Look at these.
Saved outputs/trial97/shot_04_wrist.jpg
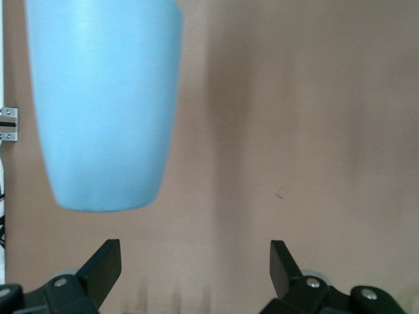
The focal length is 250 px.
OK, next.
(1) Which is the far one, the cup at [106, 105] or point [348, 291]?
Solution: Point [348, 291].
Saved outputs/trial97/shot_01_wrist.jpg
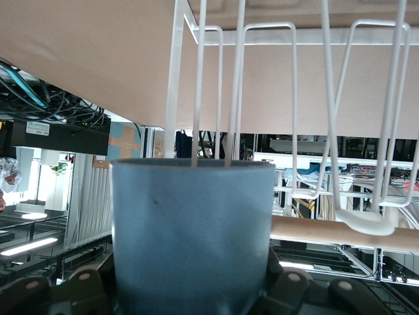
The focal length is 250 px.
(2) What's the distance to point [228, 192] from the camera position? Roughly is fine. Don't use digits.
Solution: Four inches.
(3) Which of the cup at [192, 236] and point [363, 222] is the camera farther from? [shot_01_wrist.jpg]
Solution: Point [363, 222].
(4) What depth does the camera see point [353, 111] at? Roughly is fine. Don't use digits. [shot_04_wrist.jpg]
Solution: Twenty-two inches.
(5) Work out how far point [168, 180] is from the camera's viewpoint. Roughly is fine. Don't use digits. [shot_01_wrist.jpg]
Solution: Four inches.
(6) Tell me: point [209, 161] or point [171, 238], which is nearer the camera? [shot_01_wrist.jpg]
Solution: Point [171, 238].
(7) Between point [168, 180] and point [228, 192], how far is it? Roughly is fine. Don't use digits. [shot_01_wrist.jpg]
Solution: One inch.
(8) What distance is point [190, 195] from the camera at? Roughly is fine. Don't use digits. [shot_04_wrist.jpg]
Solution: Twenty-four inches.
